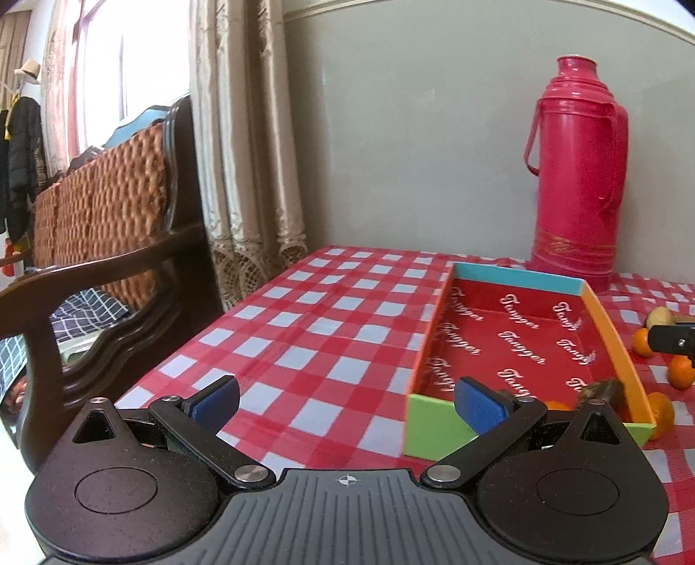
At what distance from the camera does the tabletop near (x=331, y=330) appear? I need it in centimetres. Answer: The tabletop near (x=331, y=330) sits about 35.6 cm away.
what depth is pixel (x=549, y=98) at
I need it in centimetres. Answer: Maybe 34.8 cm.
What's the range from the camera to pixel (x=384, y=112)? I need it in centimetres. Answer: Roughly 57.2 cm.
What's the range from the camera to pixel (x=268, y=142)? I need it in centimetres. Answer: The camera is 60.0 cm from pixel (x=268, y=142).
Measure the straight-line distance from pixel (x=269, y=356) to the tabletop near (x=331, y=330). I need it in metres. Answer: The distance is about 0.075 m.
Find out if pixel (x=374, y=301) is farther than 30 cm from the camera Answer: yep
